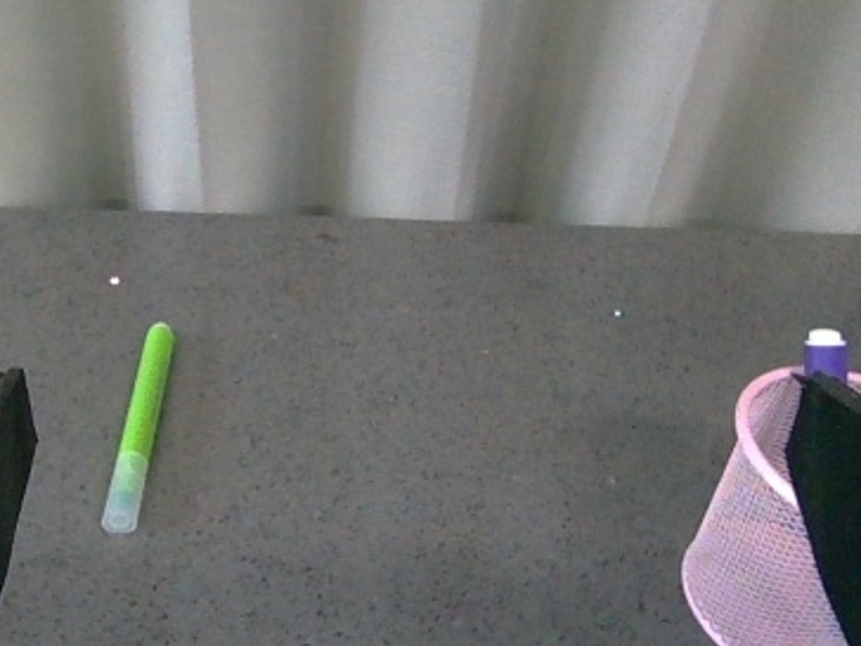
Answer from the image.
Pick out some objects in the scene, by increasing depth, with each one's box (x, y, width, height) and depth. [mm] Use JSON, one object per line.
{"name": "purple marker", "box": [804, 329, 45, 54], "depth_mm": 372}
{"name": "green marker", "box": [102, 322, 73, 213], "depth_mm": 427}

